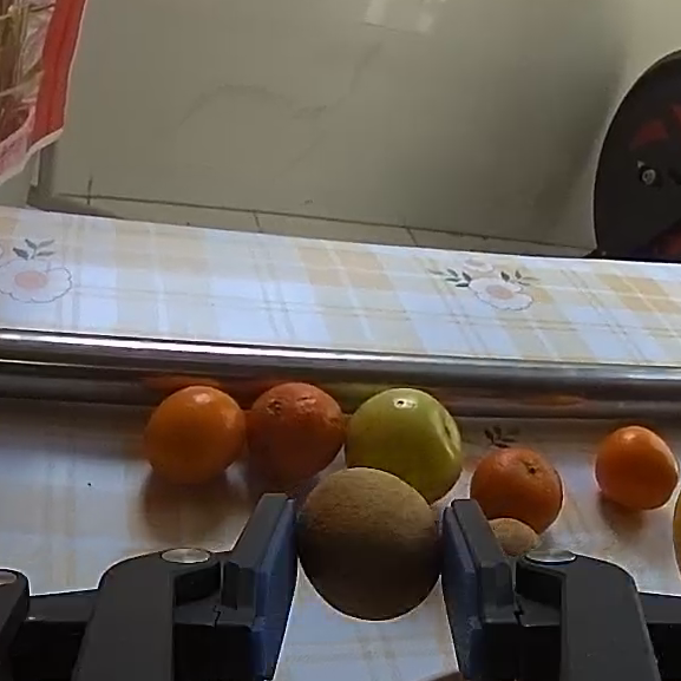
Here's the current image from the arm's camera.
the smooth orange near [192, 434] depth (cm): 31.4
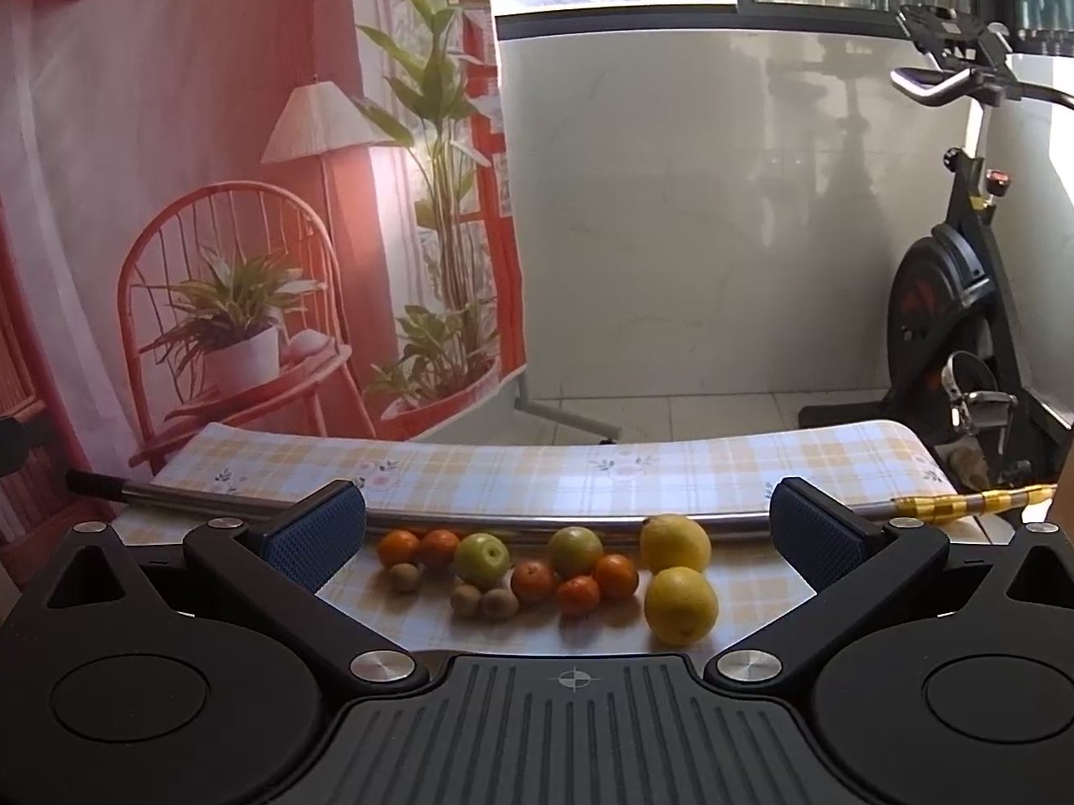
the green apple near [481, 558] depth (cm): 49.2
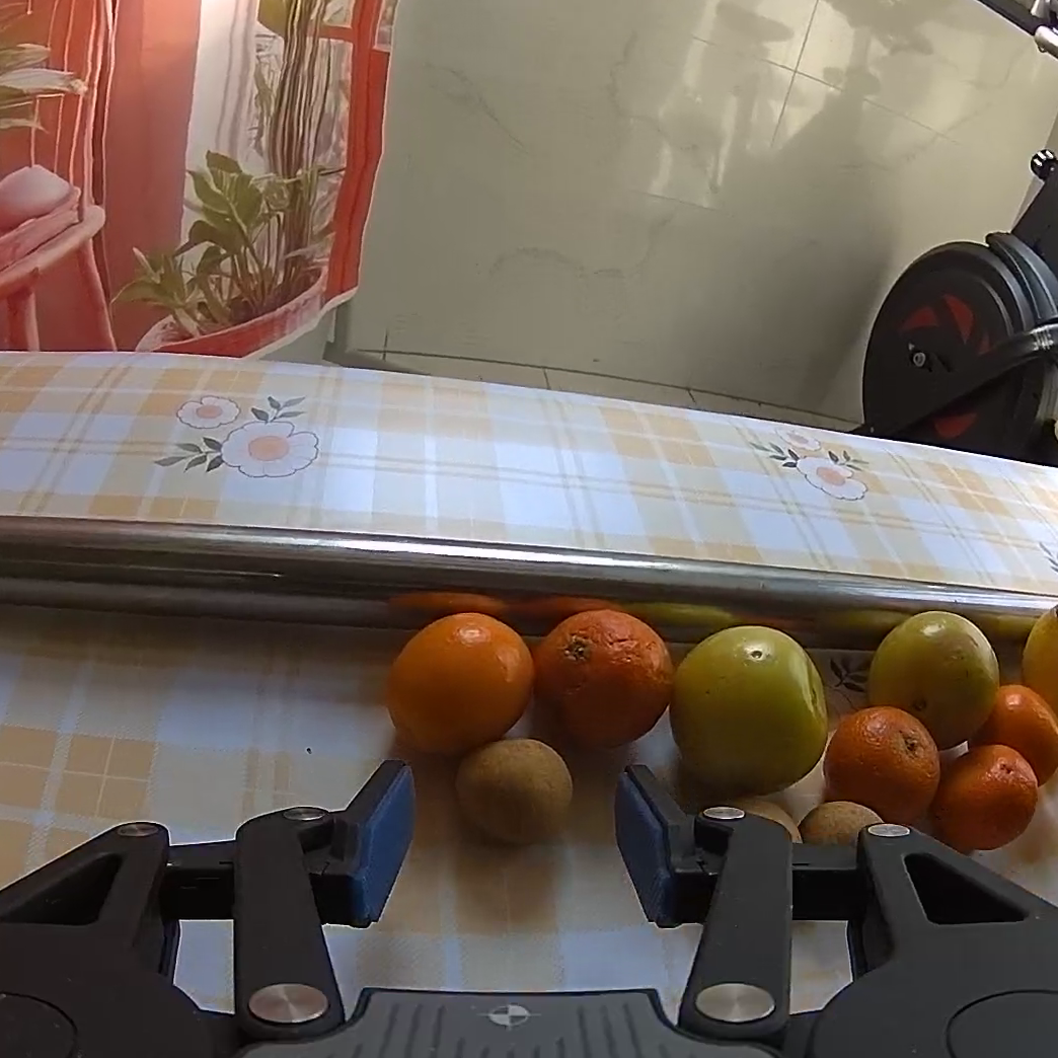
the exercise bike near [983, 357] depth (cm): 95.0
